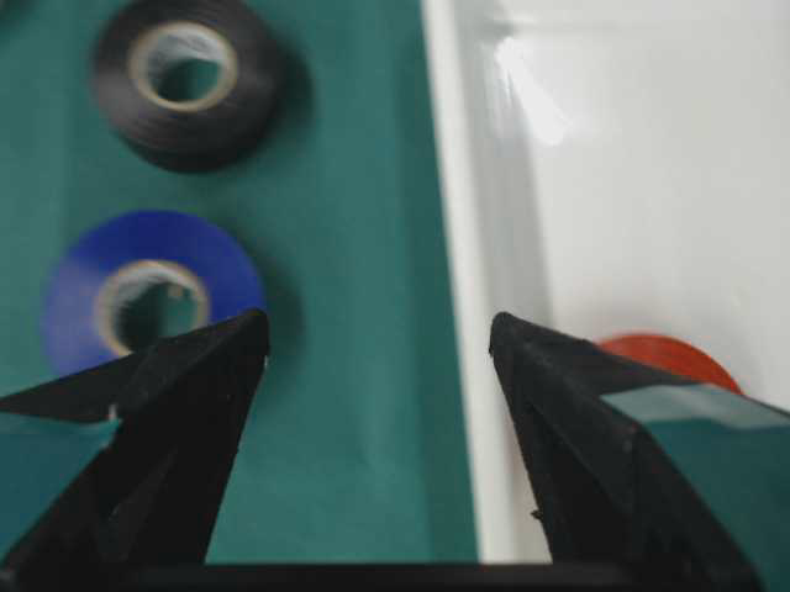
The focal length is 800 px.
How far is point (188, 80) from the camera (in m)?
0.318
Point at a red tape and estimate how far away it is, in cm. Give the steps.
Location: (665, 358)
Opposite edges: (613, 335), (731, 375)
Apparent size = sqrt((731 - 613)**2 + (375 - 335)**2) = 125 px
Actual size ~ 4.2 cm
Distance from the camera = focal length * actual size / apparent size = 800 * 4.2 / 125 = 26.9 cm
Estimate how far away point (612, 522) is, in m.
0.118
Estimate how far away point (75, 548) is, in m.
0.079
